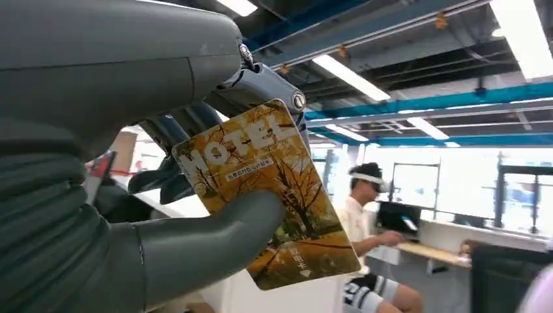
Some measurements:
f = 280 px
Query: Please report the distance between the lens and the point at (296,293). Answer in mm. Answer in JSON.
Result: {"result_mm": 373}
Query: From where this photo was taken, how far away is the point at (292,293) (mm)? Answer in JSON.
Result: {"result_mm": 370}
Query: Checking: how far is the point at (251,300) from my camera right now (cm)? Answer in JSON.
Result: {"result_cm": 33.5}
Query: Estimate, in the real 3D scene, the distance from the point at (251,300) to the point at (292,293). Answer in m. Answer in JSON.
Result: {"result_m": 0.062}
